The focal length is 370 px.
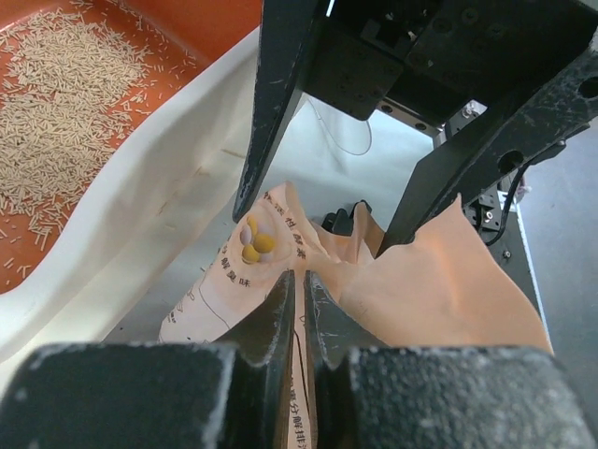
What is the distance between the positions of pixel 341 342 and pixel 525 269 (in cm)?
49.2

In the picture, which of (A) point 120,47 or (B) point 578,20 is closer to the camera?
(B) point 578,20

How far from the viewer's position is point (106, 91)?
336mm

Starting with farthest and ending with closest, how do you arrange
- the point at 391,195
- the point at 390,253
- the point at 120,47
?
the point at 391,195, the point at 120,47, the point at 390,253

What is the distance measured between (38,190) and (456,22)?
30.8 centimetres

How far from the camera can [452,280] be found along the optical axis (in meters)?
0.128

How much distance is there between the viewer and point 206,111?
19.6cm

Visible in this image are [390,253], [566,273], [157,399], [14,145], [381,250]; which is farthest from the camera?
[566,273]

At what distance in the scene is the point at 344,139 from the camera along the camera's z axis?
0.443 metres

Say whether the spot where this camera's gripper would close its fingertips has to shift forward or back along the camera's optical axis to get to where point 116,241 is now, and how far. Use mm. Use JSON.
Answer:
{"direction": "forward", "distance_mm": 36}

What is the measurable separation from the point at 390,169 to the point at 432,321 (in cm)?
35.1

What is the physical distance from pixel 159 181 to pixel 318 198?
0.737 ft

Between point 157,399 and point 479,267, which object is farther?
point 479,267

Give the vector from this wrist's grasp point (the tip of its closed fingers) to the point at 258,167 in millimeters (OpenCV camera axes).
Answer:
(-16, -42, 2)

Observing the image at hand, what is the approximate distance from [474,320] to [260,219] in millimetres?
88

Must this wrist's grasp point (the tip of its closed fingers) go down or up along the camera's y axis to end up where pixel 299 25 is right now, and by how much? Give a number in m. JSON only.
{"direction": "up", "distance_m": 0.085}

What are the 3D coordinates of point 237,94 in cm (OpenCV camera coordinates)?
(-3.9, -8.0, 22.1)

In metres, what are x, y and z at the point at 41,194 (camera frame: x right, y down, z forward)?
(-0.205, -0.026, 0.284)

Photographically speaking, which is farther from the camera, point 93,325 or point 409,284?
point 93,325

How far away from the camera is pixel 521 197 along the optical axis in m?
0.531

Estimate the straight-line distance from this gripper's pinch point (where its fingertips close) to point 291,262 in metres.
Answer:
0.004

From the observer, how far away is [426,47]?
0.134m

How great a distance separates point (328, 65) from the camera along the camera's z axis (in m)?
0.165

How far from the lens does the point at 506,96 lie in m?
0.135

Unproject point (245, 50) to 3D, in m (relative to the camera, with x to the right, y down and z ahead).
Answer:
(-0.032, -0.100, 0.206)

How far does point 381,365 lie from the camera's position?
0.033 metres
